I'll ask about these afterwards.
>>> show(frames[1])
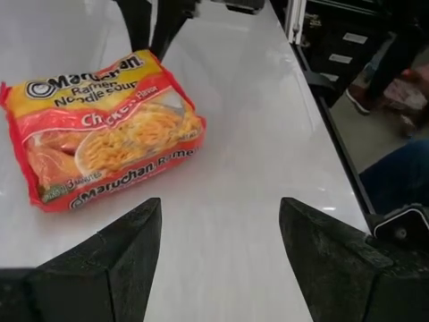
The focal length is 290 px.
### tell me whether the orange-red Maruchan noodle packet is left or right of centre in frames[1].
left

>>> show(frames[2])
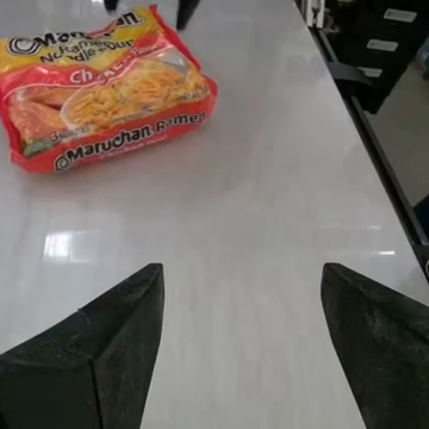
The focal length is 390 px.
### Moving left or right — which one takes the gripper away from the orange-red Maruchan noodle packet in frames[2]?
right

